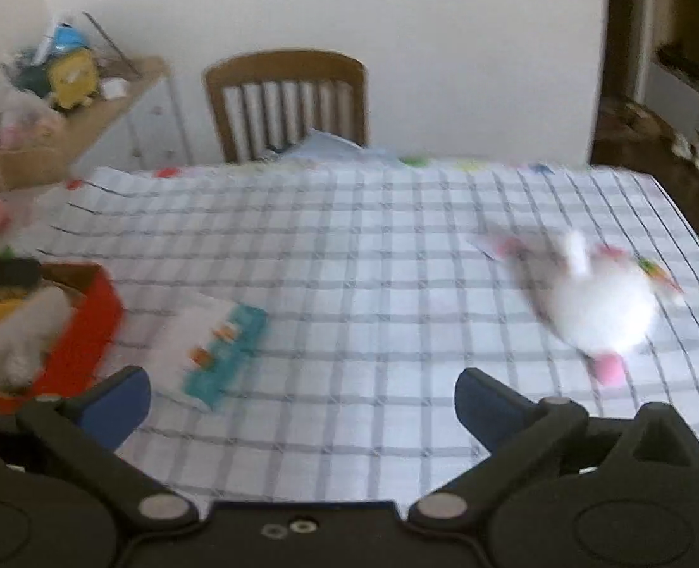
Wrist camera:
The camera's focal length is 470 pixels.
> Where along the depth axis is the side shelf near x=93, y=109, counting from the camera in cm?
Around 94.8 centimeters
> The grey fluffy toy near x=20, y=336 closer than 80 centimeters to the lens?
Yes
> Please determine how far apart the side shelf near x=93, y=109 and the packet near x=221, y=343 are. (Unit: cm)
Around 86.9 centimeters
> Depth reading at the plush toy near x=599, y=305 in cm?
Around 35.1 centimeters
> Can you tell me which is farther away, the packet near x=221, y=343 or pixel x=674, y=431?
The packet near x=221, y=343
> Which of pixel x=173, y=263 and pixel x=275, y=345 is at the greater distance from the camera?
Pixel x=173, y=263
> Find the distance between pixel x=179, y=382 and the camera. (Unit: cm)
Around 37.3 centimeters
> At what distance from the camera does the red box near x=86, y=329 appear in cm?
Around 39.7 centimeters
